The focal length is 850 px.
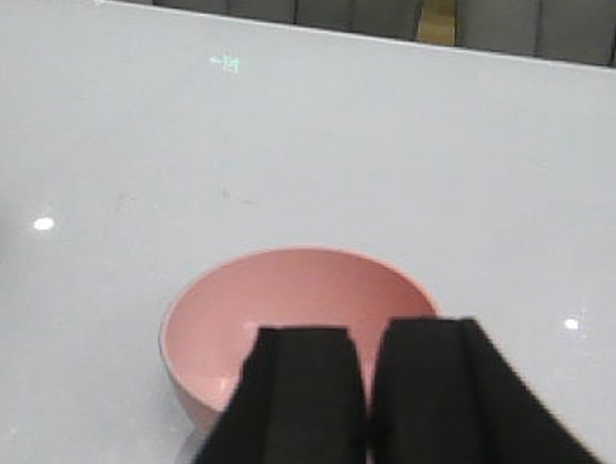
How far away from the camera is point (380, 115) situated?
75.9 cm

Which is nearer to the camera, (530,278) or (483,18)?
(530,278)

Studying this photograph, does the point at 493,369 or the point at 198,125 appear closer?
the point at 493,369

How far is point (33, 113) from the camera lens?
2.450ft

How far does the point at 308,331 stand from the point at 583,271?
1.586ft

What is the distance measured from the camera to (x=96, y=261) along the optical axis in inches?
21.84

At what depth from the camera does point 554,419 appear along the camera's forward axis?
0.294ft

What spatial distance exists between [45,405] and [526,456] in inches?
15.78

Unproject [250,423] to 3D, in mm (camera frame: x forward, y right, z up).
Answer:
(92, -6, -20)

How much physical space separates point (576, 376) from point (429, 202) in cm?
19.5

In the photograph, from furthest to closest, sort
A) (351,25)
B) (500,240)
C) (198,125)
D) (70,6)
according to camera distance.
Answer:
(351,25), (70,6), (198,125), (500,240)

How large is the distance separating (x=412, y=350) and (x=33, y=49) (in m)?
0.847

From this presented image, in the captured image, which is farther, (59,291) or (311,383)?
(59,291)

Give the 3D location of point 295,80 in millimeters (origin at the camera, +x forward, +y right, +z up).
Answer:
(821, -12, 146)

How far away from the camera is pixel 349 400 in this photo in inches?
3.76

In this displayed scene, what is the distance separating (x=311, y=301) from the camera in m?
0.461

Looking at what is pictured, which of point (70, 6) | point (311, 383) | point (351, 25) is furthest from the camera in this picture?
point (351, 25)

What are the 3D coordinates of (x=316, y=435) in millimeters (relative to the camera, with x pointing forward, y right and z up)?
(90, 1, -20)

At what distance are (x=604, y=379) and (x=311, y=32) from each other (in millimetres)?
585

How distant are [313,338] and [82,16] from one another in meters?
0.929

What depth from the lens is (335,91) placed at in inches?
31.62

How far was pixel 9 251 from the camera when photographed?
22.19 inches

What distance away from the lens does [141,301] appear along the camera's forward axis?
52.1 cm
